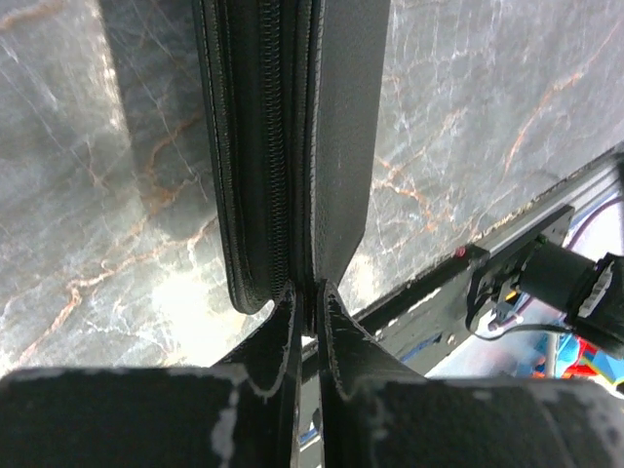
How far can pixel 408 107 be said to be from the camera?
239mm

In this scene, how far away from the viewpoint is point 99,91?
0.453 feet

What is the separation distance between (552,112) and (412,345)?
239 millimetres

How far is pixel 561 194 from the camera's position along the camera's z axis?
47.1 centimetres

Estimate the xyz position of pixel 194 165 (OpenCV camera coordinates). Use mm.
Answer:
(-47, -28, 171)

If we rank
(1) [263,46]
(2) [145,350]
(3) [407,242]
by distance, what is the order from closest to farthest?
(1) [263,46] → (2) [145,350] → (3) [407,242]

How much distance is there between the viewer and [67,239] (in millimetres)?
152

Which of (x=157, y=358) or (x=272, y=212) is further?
(x=157, y=358)

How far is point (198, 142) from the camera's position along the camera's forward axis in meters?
0.17

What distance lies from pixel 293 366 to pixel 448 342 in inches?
15.26

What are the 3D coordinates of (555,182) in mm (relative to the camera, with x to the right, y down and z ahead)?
(259, -54, 444)

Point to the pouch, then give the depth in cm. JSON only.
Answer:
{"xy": [287, 146], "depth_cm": 13.4}

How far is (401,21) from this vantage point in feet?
0.68

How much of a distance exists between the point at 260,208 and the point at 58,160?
2.68 inches

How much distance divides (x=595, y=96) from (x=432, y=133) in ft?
0.86

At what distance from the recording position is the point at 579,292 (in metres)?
0.40

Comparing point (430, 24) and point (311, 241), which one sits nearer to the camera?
point (311, 241)

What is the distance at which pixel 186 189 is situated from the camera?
0.17 meters
